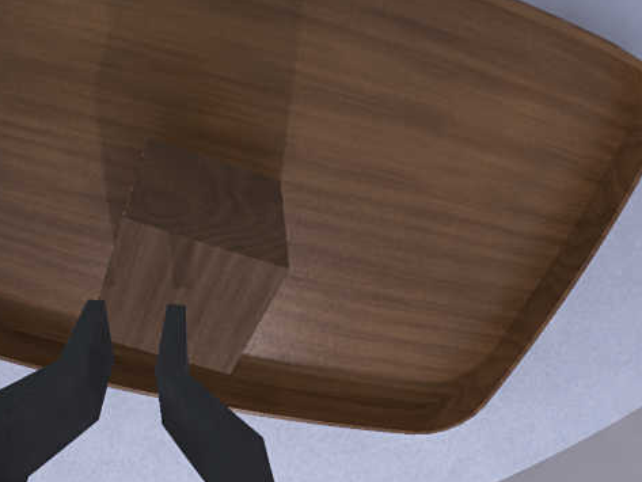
image from the wrist: is it up or down to get on the tray near [291, 80]
A) down B) up
B
How far ahead, along the approach direction, is the tray near [291, 80] from the gripper fingers?
A) 5.4 centimeters B) 2.5 centimeters
A
Check whether the tray near [291, 80] lies right of the TCP.
A) No B) Yes
B
What advance is still needed to bring the fingertips level with the cube near [196, 254]? (in centimetres)
1.1 centimeters
tool tip to the spot at pixel [321, 384], in tool frame
A) left 5.7 centimeters / up 8.3 centimeters / forward 5.7 centimeters B) right 5.7 centimeters / down 8.3 centimeters / forward 5.7 centimeters C) right 5.7 centimeters / up 8.3 centimeters / forward 5.7 centimeters D) left 5.7 centimeters / down 8.3 centimeters / forward 5.7 centimeters
B
Quick one: fingertip distance to the spot at pixel [338, 246]?
A) 8.0 centimeters B) 3.7 centimeters C) 1.8 centimeters
A
